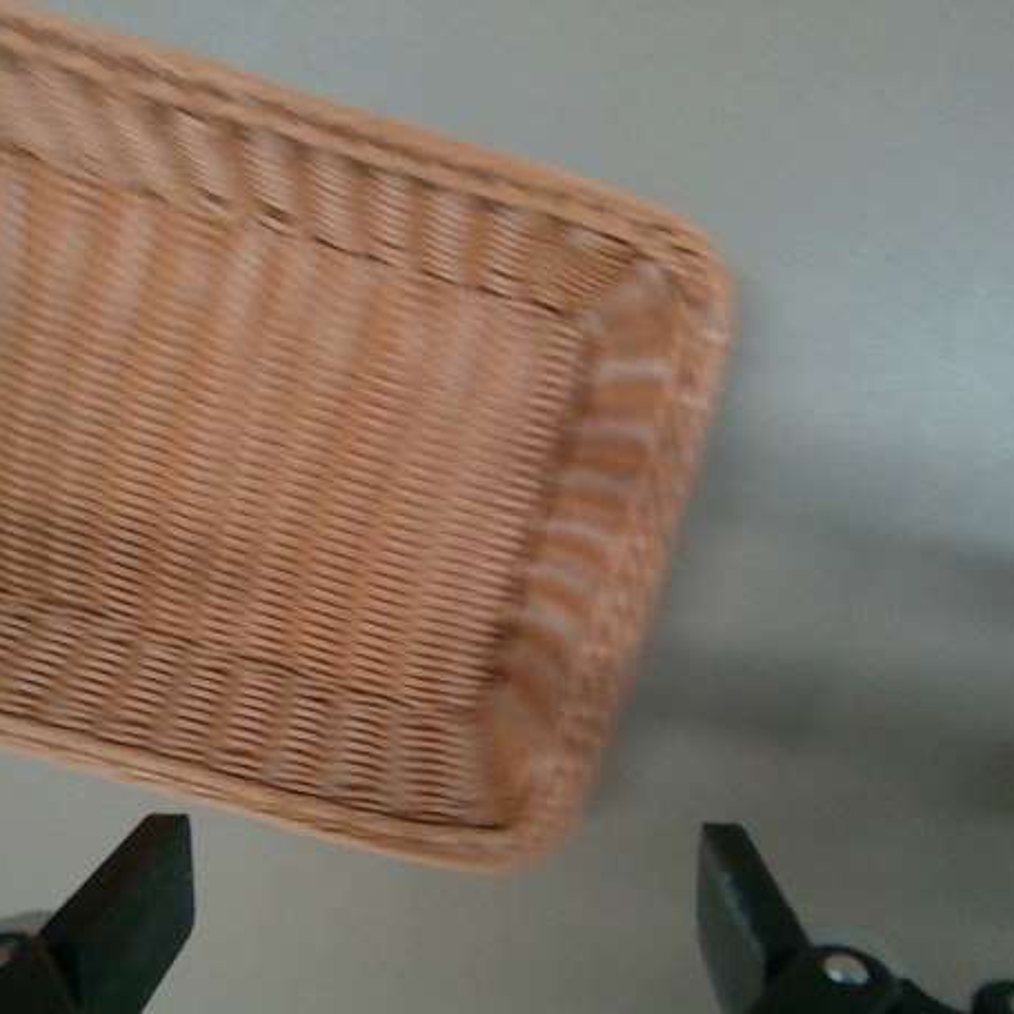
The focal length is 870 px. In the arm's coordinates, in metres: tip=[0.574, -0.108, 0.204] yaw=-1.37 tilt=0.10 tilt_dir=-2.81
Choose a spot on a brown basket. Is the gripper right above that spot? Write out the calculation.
Brown basket: pixel (243, 423)
Spot straight below the gripper: (469, 604)
Gap right in the image ≈ -0.088 m
Gap up in the image ≈ 0.076 m
Image right, in the arm's axes = (cos(yaw), sin(yaw)) = (cos(-1.37), sin(-1.37)) = (0.199, -0.980)
Image up, in the arm's axes = (-sin(yaw), cos(yaw)) = (0.980, 0.199)
Move = gap right * image right + gap up * image up = -0.088 * (0.199, -0.980) + 0.076 * (0.980, 0.199) = (0.057, 0.101) m
New position = tip + move = (0.574, -0.108) + (0.057, 0.101) = (0.631, -0.007) m
Distance to move = sqrt(0.057^2 + 0.101^2) = 0.116 m
Lined up (within 0.02 m)? 0.116 >= 0.02, so no
